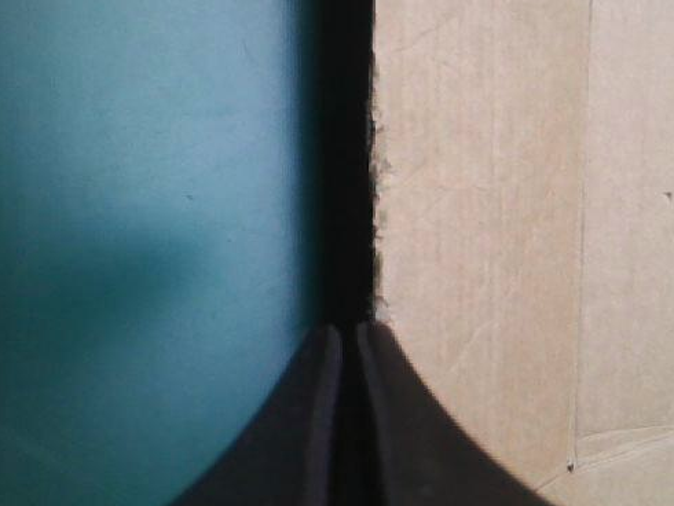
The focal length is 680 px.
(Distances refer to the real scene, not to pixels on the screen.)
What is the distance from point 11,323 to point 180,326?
38 millimetres

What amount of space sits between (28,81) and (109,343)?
0.206 feet

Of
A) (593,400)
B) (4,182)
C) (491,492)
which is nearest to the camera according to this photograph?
(491,492)

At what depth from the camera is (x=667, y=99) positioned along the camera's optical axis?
23.0 centimetres

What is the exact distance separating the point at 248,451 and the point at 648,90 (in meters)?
0.200

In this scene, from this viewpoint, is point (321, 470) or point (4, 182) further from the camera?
point (4, 182)

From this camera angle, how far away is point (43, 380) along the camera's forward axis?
16.1cm

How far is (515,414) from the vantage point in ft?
0.715

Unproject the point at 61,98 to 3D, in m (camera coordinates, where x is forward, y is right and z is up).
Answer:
(0.152, -0.062, 0.035)

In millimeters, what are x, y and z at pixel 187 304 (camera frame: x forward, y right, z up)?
(172, -37, -13)

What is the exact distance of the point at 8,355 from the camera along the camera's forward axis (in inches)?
6.14

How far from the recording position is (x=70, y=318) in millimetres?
161

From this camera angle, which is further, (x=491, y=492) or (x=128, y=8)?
(x=128, y=8)

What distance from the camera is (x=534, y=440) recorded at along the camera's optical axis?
0.737 ft

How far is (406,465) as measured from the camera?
0.251ft

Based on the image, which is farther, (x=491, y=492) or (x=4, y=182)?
(x=4, y=182)

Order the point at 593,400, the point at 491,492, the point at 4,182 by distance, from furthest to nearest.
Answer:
the point at 593,400
the point at 4,182
the point at 491,492

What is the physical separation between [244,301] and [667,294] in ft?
0.516

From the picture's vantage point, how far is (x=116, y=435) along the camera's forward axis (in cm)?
16.9

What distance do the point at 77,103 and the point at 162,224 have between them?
0.034 meters

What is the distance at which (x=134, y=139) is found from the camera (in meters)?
0.159

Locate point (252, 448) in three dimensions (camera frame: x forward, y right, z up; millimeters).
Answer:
(82, -10, -23)

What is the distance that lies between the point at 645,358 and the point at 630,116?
0.086 m
